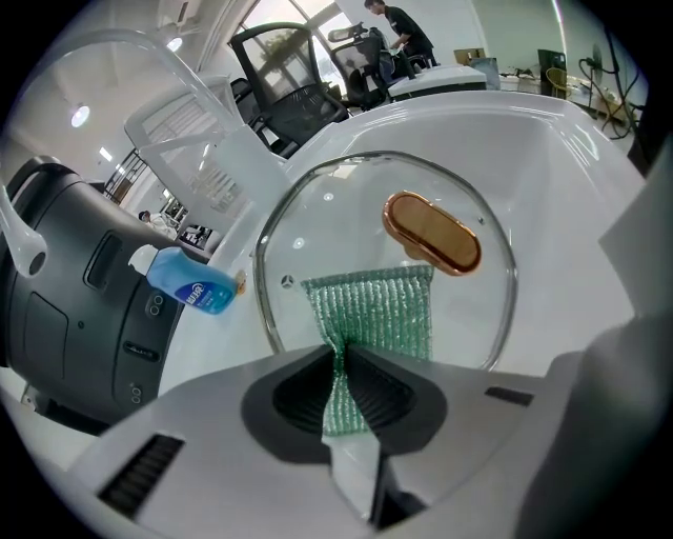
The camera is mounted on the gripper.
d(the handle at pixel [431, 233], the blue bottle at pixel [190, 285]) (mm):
213
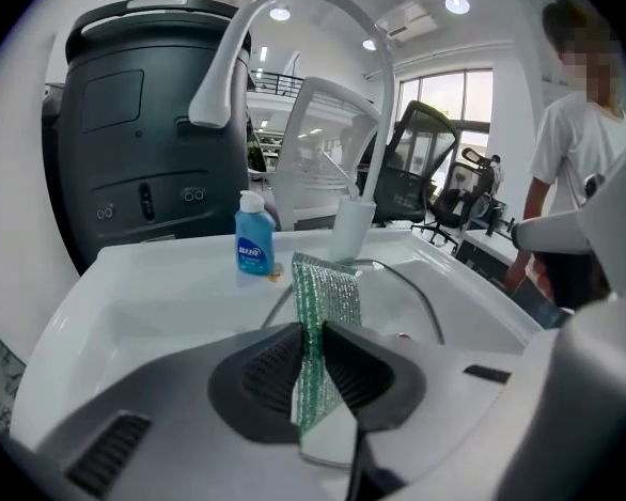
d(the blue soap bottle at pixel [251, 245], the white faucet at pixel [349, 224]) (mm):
138
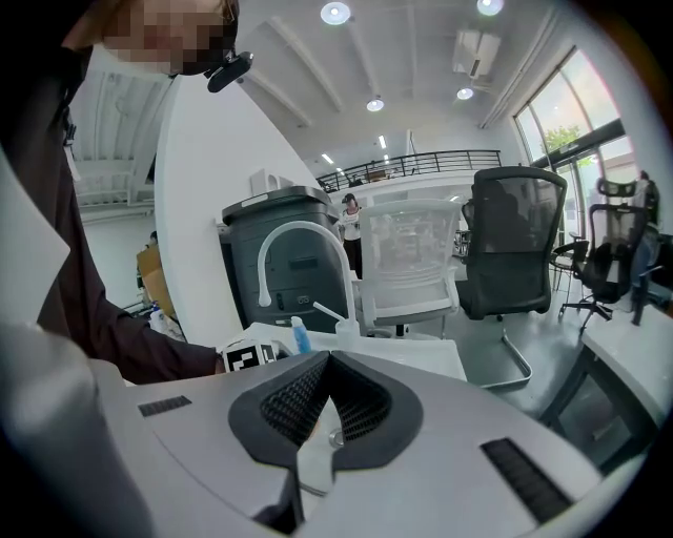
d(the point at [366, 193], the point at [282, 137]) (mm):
3045
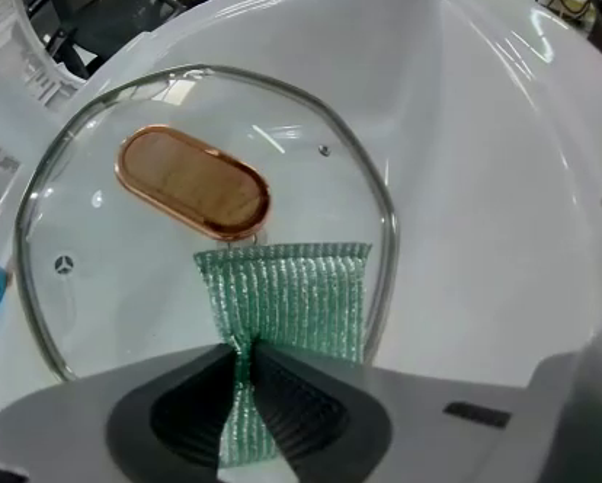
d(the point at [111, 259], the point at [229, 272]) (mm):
112
